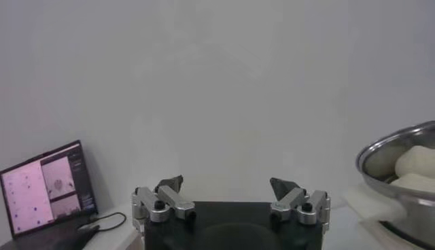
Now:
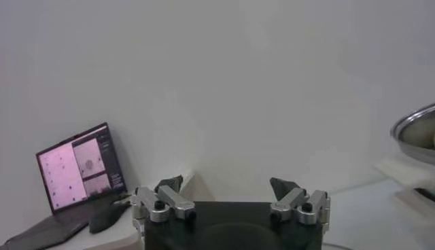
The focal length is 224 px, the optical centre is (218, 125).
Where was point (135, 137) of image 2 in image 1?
[110, 156]
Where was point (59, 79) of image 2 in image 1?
[31, 93]
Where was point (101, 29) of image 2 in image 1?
[79, 45]
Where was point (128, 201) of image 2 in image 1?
[97, 225]
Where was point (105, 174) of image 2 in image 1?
[75, 195]
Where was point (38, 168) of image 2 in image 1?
[1, 188]
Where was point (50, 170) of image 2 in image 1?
[14, 190]
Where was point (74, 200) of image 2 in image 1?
[39, 222]
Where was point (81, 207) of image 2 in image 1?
[45, 231]
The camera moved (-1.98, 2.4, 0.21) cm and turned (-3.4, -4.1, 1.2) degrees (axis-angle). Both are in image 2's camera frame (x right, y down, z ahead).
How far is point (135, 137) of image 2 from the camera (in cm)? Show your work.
In image 1: (110, 156)
Lens distortion: small
Corrected for the turn = (110, 156) rotated by (3.4, 4.1, -1.2) degrees = (130, 144)
Disparity in y = 144 - 137 = 7 px, too small to triangulate
Depth ~ 76.3 cm
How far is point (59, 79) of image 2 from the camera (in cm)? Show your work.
In image 1: (31, 93)
Lens distortion: small
Corrected for the turn = (31, 93) rotated by (3.4, 4.1, -1.2) degrees = (54, 85)
Disparity in y = 85 - 79 = 6 px, too small to triangulate
Depth ~ 79.5 cm
